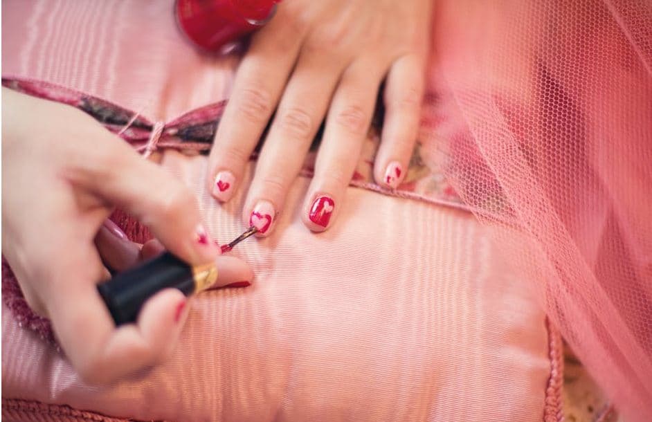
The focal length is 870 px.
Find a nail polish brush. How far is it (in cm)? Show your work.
Pixel: (158, 279)
Endpoints: (104, 301), (257, 231)
Span in the image = √((257 - 104)² + (301 - 231)²) = 168 px
True span ≈ 7.8 cm
Distance = focal length · true span / span in the image = 870 · 7.8 / 168 = 40.4 cm
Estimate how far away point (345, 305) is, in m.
0.500
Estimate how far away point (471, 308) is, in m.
0.514
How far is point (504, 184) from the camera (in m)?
0.524
